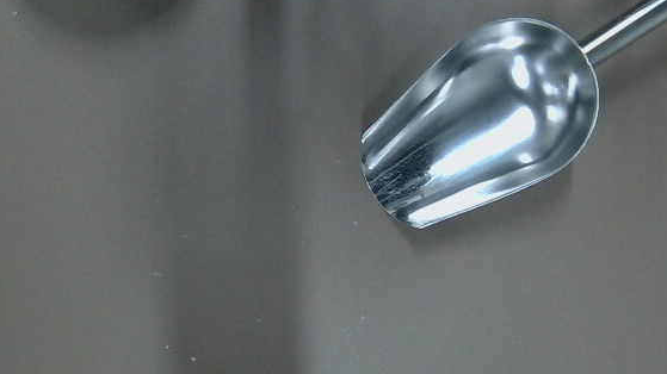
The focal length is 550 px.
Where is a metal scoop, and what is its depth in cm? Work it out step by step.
Location: (500, 114)
Opposite edges: (510, 19), (592, 126)
Size in the image = √((592 − 510)² + (126 − 19)²) = 135 px
Actual size ≈ 8.0 cm
Depth = focal length × actual size ÷ size in the image = 550 × 8.0 ÷ 135 = 32.6 cm
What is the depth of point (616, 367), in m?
0.368
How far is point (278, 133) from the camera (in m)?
0.368
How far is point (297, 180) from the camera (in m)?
0.369
